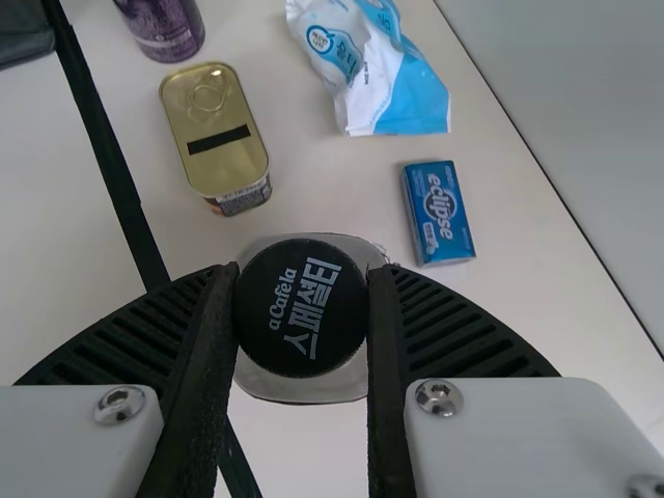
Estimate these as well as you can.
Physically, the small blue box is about 3.1 inches in length.
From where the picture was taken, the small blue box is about 11.8 inches away.
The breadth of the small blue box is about 1.7 inches.
